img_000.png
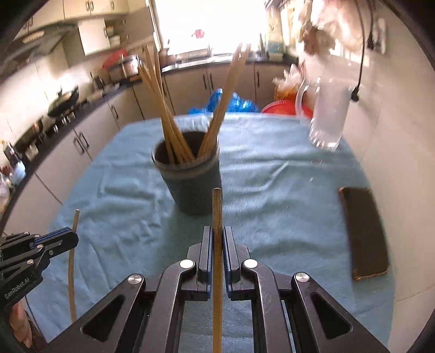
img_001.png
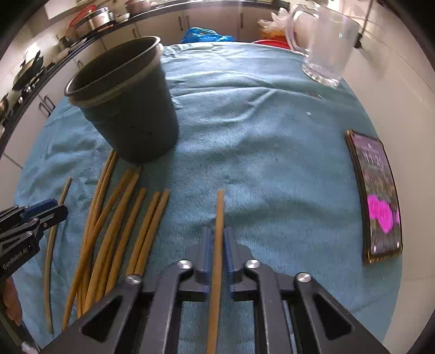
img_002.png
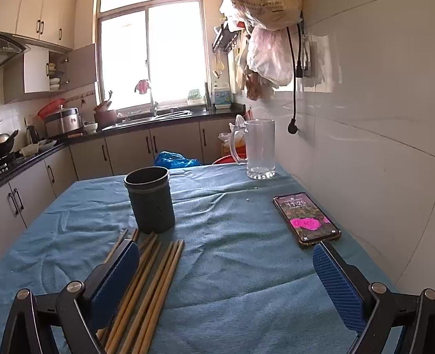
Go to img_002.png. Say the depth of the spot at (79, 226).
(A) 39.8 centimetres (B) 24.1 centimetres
(A)
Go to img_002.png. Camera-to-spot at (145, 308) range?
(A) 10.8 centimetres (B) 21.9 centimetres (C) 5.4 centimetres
(B)
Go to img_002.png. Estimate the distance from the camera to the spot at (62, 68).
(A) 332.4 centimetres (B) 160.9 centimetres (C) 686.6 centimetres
(B)
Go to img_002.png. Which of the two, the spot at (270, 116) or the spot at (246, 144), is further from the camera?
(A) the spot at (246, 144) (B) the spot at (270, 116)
(B)
